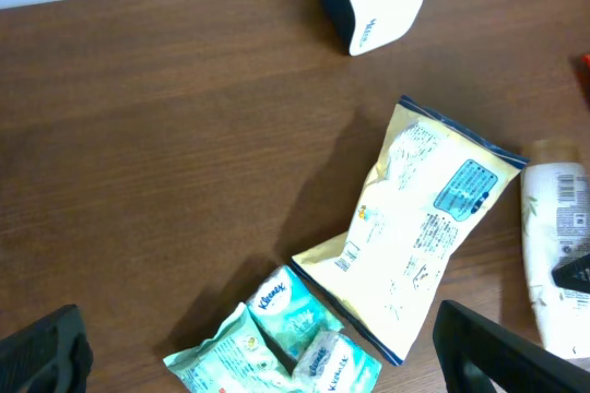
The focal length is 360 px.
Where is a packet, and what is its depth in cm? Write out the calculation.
Position in the image: (441, 174)
Endpoints: (345, 314), (461, 125)
Span in pixels = √((461 - 345)² + (314 - 125)²) = 222 px
Physical span ≈ 20.8 cm
Depth = focal length · physical span / span in pixels = 360 · 20.8 / 222 = 33.7 cm
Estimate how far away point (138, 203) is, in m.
0.35
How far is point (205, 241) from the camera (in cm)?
34.5
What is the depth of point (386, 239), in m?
0.32
